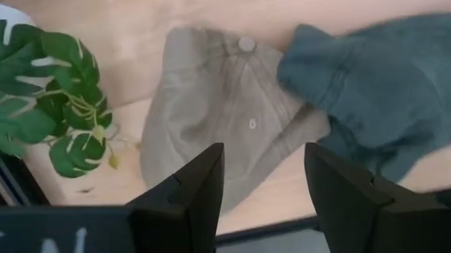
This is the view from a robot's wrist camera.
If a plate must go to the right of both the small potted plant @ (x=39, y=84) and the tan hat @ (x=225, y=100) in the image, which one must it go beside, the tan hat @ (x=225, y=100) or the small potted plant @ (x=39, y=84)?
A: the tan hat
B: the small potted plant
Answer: A
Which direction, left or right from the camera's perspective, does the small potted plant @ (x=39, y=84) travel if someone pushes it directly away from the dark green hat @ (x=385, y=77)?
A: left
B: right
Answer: A
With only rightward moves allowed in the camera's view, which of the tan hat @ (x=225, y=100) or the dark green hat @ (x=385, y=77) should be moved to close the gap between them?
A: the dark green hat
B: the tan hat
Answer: B
